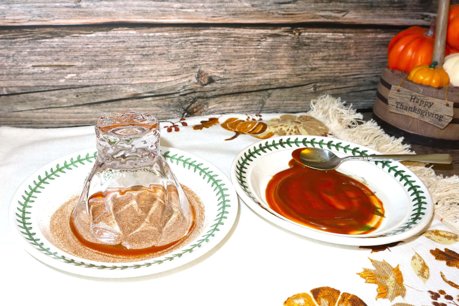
Q1. Let's figure out how wide the orange pumpkin at (412, 48) is. Use m. Tell me briefly.
A1. Best guess: 0.061 m.

Q2. Need to know how long the happy thanksgiving tag at (420, 107) is before moving on. Use m. Tell me briefly.
A2. Roughly 0.078 m at its longest.

Q3. Camera-to-caramel coated spoon at (334, 161) range in m? Tell me briefly.
A3. 0.508 m or so.

Q4. Give me the depth of the orange pumpkin at (412, 48). Use m. Tell me briefly.
A4. Around 0.578 m.

